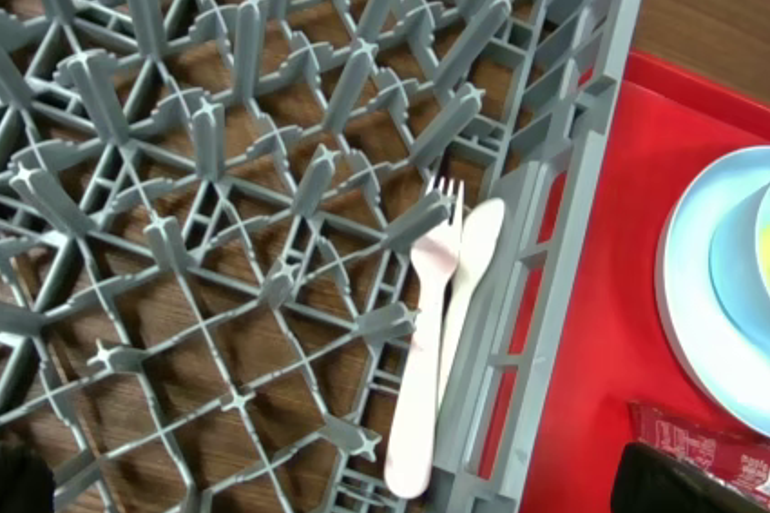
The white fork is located 8.7 inches from the end effector's fingertips.
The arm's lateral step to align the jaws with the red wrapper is 9.9 inches to the right.
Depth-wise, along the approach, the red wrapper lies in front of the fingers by 7.1 inches.
